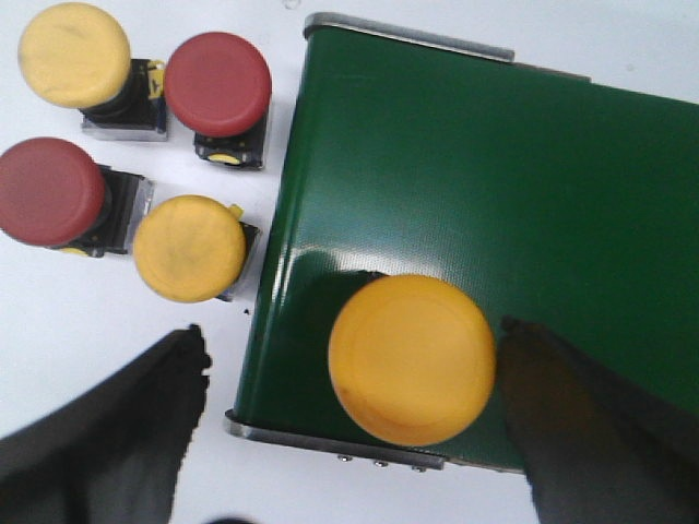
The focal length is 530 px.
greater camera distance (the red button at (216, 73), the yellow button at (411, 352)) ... red button
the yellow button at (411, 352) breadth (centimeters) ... 3.8
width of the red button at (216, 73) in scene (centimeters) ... 3.7
